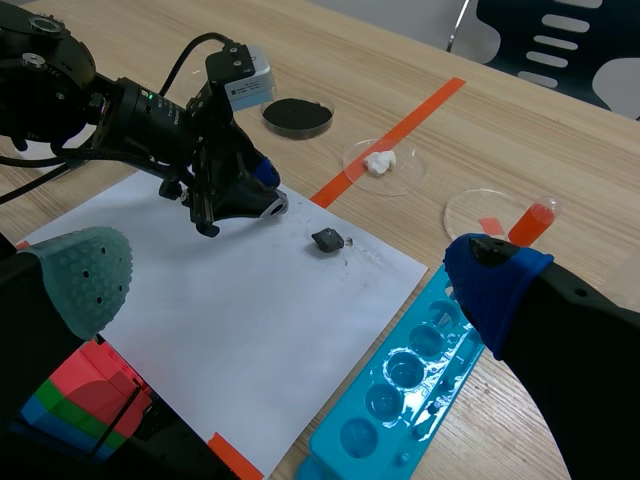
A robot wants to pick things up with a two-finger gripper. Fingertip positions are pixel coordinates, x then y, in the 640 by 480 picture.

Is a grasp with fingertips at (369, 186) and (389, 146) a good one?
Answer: Yes

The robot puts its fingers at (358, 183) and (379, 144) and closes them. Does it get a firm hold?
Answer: No

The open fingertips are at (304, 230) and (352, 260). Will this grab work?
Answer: Yes

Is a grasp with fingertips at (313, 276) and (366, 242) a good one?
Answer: No

